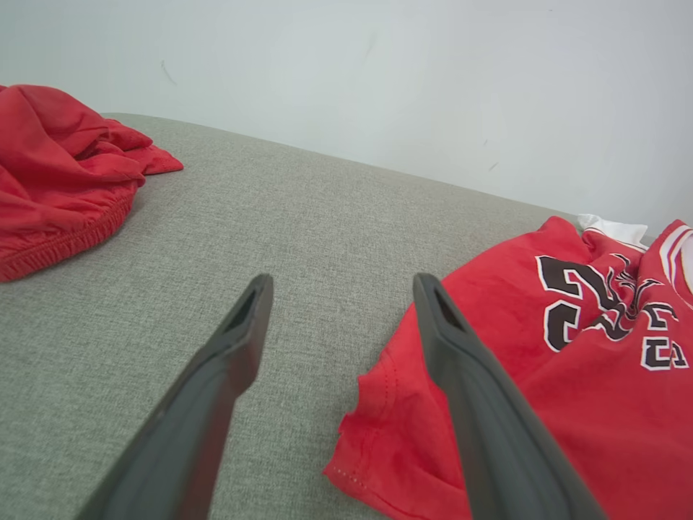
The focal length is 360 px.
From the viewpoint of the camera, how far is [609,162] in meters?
0.604

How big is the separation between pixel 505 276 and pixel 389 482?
0.159 metres

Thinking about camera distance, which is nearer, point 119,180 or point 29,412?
point 29,412

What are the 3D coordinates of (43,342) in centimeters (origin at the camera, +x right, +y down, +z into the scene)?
(-14.4, 4.0, 15.9)

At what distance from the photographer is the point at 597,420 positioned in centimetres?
19.1

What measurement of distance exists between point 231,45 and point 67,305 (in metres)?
0.481

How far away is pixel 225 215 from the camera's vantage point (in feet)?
0.842

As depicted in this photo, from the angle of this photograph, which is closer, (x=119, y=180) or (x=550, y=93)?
(x=119, y=180)

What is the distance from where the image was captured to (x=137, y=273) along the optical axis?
7.83 inches

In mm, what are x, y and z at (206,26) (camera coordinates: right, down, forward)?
(-207, -345, 493)

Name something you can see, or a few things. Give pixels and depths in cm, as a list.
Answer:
- garment [598,361]: 20.8 cm

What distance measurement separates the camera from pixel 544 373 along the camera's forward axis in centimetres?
19.7

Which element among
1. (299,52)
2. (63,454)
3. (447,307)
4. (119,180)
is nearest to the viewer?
(447,307)

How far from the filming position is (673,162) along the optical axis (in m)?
0.600

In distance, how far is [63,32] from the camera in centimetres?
49.3

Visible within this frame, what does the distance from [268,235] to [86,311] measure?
0.116m

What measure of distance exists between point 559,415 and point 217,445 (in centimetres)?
18.6

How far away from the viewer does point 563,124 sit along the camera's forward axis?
0.569 meters
